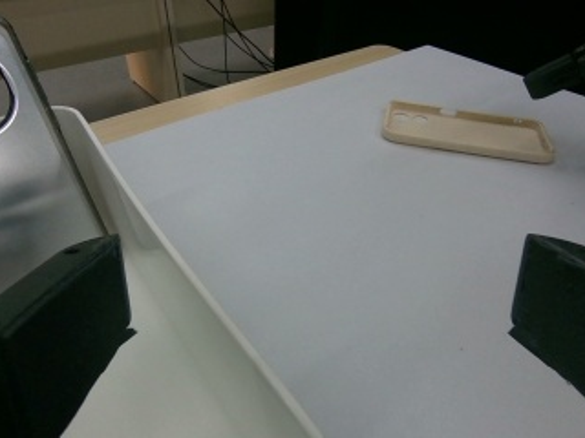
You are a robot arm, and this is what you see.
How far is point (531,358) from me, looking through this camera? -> The camera is 23.3 cm from point (531,358).
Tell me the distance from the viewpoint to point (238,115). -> Its depth is about 45.3 cm.
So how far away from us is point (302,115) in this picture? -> 45.7 cm or so.
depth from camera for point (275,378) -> About 12.5 cm from the camera.
